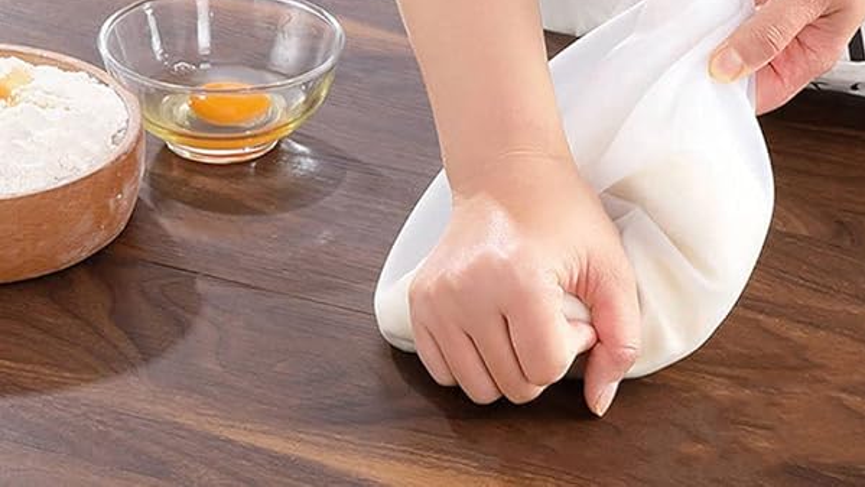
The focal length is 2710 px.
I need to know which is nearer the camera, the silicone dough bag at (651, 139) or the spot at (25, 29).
The silicone dough bag at (651, 139)
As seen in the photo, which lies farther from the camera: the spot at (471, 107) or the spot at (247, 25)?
The spot at (247, 25)
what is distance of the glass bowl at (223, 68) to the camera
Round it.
5 ft
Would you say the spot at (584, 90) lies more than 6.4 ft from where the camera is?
No
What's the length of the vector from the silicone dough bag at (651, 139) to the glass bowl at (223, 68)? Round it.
1 ft
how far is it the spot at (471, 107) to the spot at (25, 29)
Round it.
1 ft
